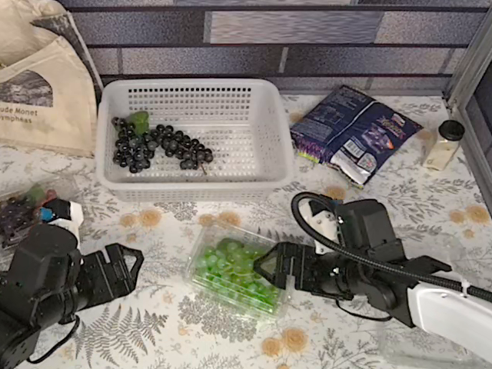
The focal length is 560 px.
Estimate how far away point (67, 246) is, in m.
0.62
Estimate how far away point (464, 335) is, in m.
0.57
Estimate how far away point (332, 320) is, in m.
0.92
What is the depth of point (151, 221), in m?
1.03
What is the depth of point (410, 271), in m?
0.66
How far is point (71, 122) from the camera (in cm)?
111.2
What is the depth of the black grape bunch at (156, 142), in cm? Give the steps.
Edge pixels: (112, 142), (200, 142)
Physical span ≈ 17.6 cm
Span in pixels = 200 − 112 = 88 px
Depth = focal length × physical span / span in pixels = 560 × 17.6 / 88 = 112.0 cm
